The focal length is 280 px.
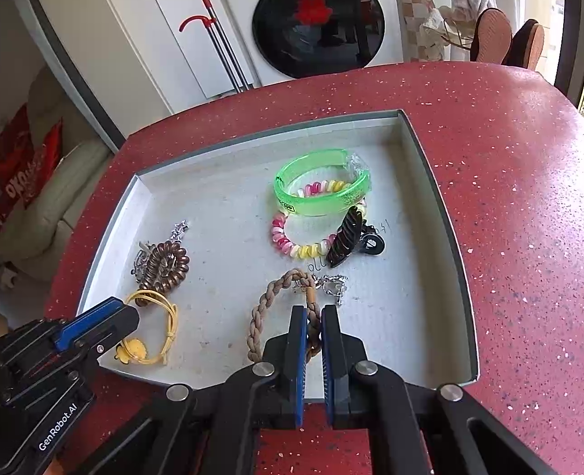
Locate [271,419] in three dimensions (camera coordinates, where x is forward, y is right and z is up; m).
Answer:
(0.065, -0.006, -0.050)

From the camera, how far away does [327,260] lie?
18.2 centimetres

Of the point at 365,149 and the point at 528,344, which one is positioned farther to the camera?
the point at 365,149

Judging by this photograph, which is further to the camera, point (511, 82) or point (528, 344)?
point (511, 82)

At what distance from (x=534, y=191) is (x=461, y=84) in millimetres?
191

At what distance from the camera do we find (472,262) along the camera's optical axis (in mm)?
154

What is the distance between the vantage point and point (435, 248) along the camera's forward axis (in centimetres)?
15.4

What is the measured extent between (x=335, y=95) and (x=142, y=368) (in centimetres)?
35.6

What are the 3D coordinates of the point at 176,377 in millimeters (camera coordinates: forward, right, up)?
(167, -84, -98)

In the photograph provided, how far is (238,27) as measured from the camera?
0.833m

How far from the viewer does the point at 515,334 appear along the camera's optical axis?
0.119m

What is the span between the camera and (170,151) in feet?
1.180

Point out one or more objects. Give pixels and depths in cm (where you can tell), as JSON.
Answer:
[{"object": "red speckled table", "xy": [545, 252], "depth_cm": 13.6}, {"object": "brown braided bracelet", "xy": [258, 320]}]

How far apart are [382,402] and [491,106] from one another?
32.9cm

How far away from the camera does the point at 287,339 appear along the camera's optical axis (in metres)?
0.094

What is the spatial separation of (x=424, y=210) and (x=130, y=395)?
0.266 meters

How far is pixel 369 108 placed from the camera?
0.913 feet

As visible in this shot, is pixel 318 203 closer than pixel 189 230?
Yes
